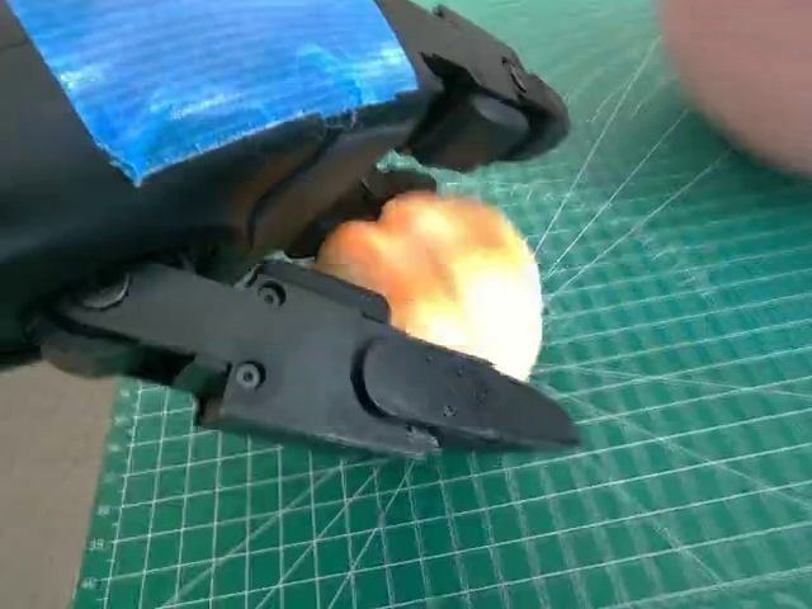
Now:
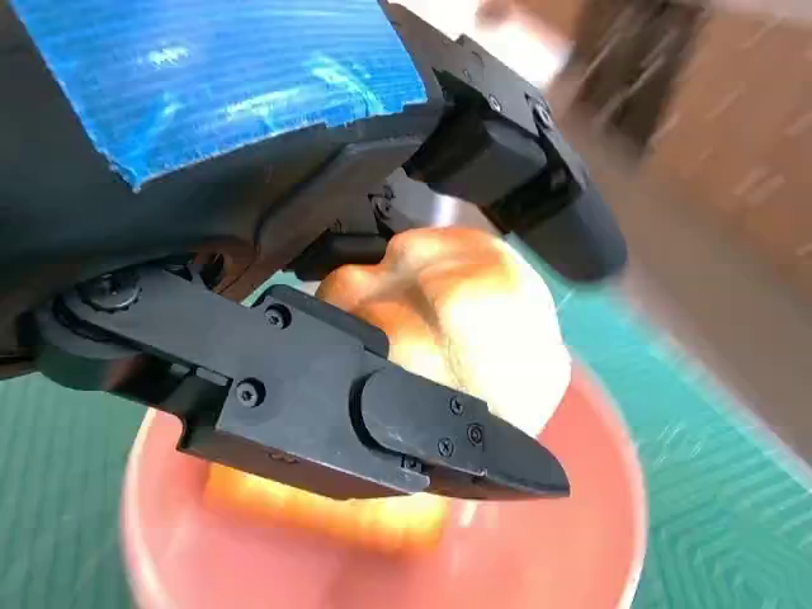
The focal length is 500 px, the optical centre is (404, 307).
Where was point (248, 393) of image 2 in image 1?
on the gripper
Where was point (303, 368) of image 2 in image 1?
moved
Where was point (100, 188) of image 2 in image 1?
on the gripper
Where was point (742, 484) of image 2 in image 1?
out of view
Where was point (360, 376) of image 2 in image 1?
on the gripper
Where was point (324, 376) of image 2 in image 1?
moved
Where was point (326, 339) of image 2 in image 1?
moved
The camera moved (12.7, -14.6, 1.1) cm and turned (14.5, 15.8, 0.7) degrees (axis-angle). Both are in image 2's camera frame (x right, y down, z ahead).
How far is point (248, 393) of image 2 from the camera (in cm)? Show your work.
Match in image 1: it moves with the camera, so can't triangulate
Depth ≈ 7.1 cm
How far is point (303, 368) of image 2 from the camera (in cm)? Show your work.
Match in image 1: it moved, so can't triangulate
Depth ≈ 7.6 cm
